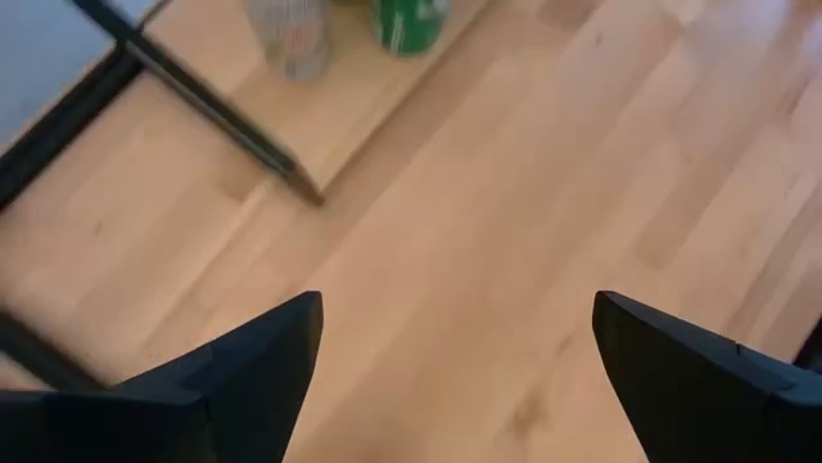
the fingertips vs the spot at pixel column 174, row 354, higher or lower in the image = higher
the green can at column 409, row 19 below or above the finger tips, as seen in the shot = above
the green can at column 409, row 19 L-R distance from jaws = 1.5 cm left
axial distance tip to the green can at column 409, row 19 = 24.2 cm
